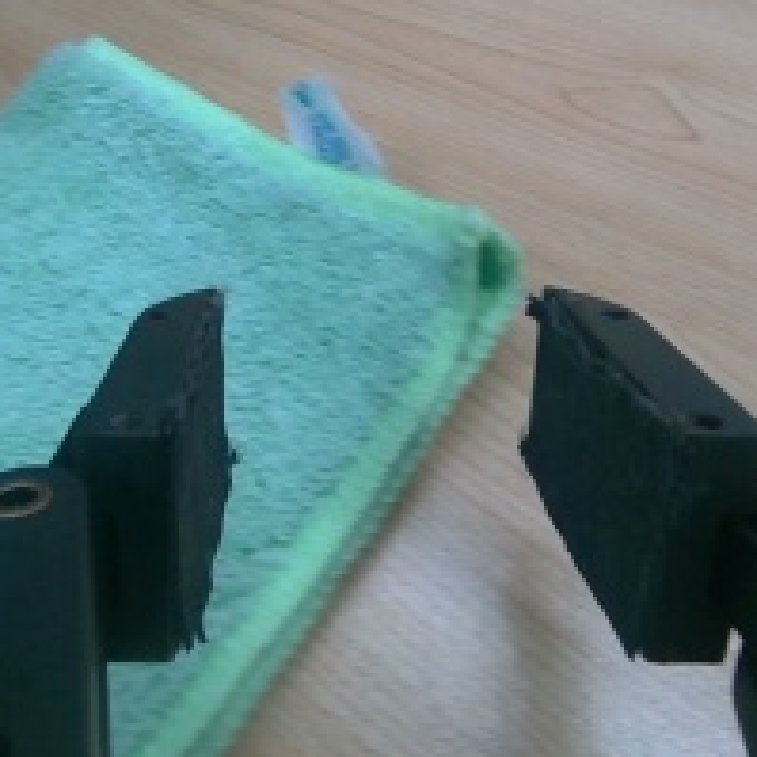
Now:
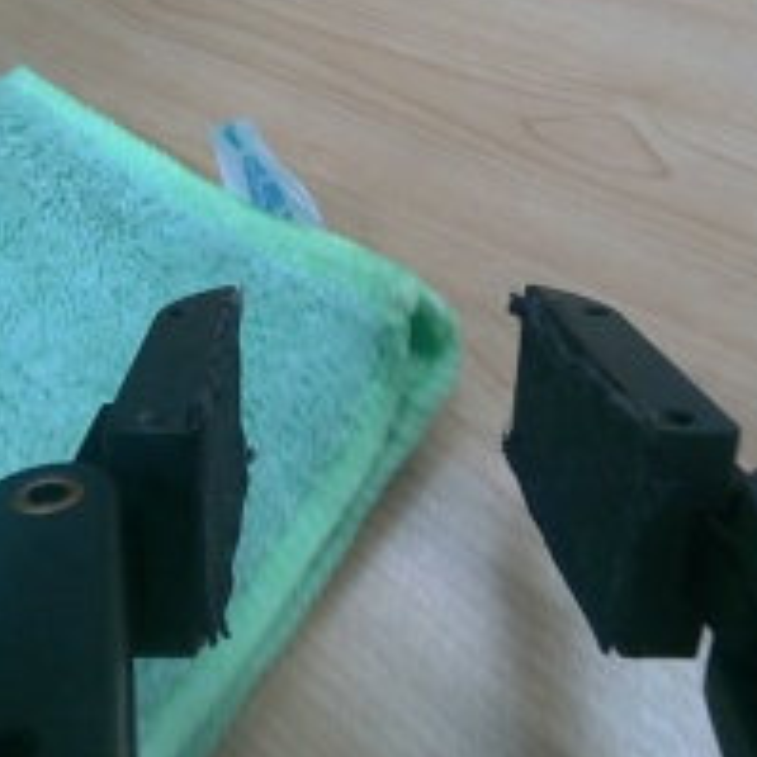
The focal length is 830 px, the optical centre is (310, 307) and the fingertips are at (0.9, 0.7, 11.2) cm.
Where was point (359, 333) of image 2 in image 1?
[428, 266]
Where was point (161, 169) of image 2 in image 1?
[233, 128]
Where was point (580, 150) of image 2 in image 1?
[615, 117]
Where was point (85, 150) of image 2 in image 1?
[162, 109]
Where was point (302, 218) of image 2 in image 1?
[368, 170]
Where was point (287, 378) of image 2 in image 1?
[360, 308]
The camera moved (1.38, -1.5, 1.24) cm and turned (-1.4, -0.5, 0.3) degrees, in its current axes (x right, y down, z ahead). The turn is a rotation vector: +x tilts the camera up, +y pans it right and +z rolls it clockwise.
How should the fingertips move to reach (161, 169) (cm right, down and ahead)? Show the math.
Match in image 1: (233, 128)
Lens distortion: small
With the camera's turn undone = (233, 128) rotated by (1.4, 0.5, -0.3) degrees = (239, 107)
Shift in x = 239 - 161 = 78 px
Pixels from centre = 239 - 310 = -71 px
Depth = (focal length × move right - pixels from centre × move ahead) / shift = (830 × 1.38 - (-71) × 1.24) / 78 = (1145.4 - (-88.04)) / 78 = 1233.44 / 78 = 15.8 cm
Right of the camera = (x - centre x) × depth / focal length = (161 - 310) × 15.8 / 830 = -2.8 cm
Down from the camera = (y - centre y) × depth / focal length = (169 - 307) × 15.8 / 830 = -2.6 cm
Offset = (right, down, depth) - fingertips = (-2.8, -2.6, 15.8) - (0.9, 0.7, 11.2) = (-3.7, -3.3, 4.6) cm
Would the fingertips close on that exact spot? no
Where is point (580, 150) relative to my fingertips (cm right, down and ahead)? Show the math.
Match in image 1: (615, 117)
Lens distortion: small
With the camera's turn undone = (615, 117) rotated by (1.4, 0.5, -0.3) degrees = (624, 93)
Shift in y = 93 - 150 = -57 px
Pixels from centre = 93 - 307 = -214 px
Depth = (focal length × move down - pixels from centre × move ahead) / shift = (830 × (-1.5) - (-214) × 1.24) / (-57) = (-1245 - (-265.36)) / (-57) = -979.64 / (-57) = 17.2 cm
Right of the camera = (x - centre x) × depth / focal length = (580 - 310) × 17.2 / 830 = 5.6 cm
Down from the camera = (y - centre y) × depth / focal length = (150 - 307) × 17.2 / 830 = -3.3 cm
Offset = (right, down, depth) - fingertips = (5.6, -3.3, 17.2) - (0.9, 0.7, 11.2) = (4.7, -4.0, 6.0) cm
Would the fingertips close on that exact spot? no
